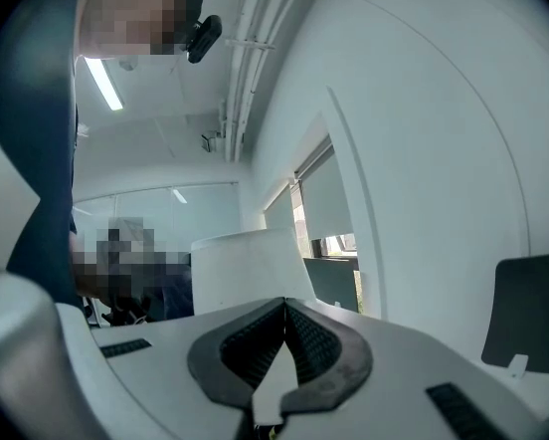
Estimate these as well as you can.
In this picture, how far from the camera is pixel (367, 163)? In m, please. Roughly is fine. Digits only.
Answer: 0.5
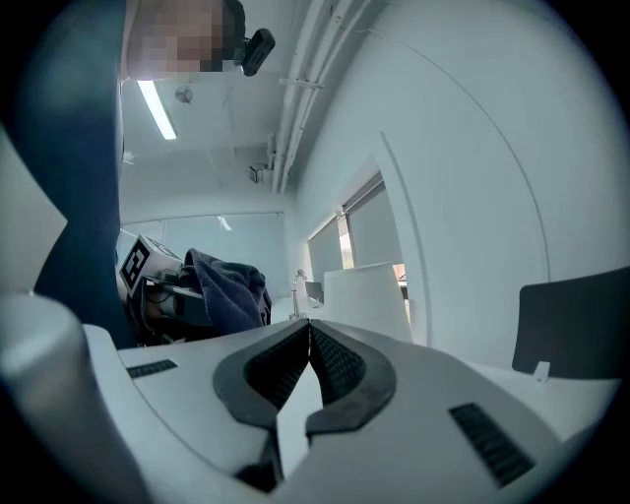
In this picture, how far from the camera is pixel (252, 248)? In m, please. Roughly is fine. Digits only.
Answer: 2.7
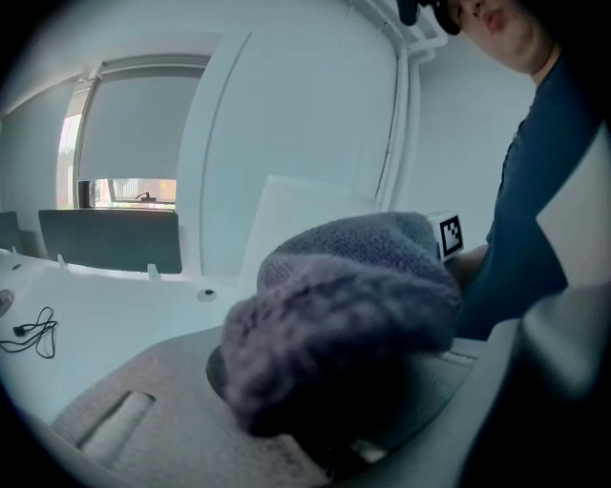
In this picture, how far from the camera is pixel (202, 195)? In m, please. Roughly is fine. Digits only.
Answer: 0.5
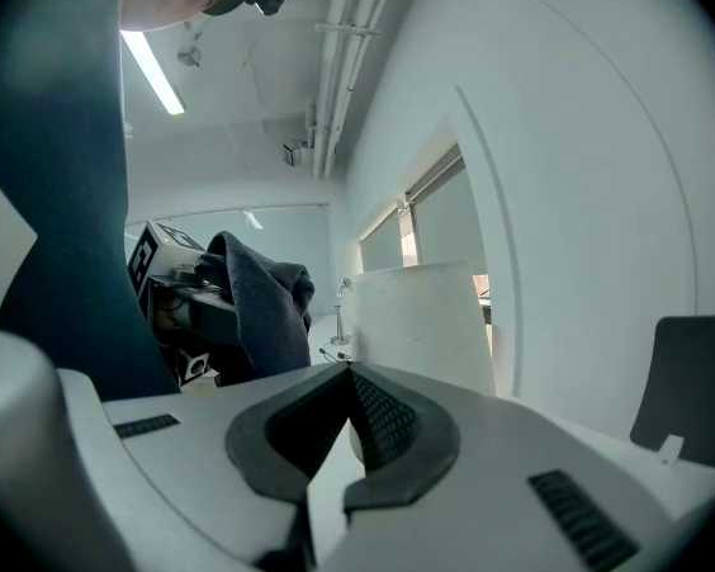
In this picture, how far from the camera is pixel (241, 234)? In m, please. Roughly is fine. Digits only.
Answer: 2.6
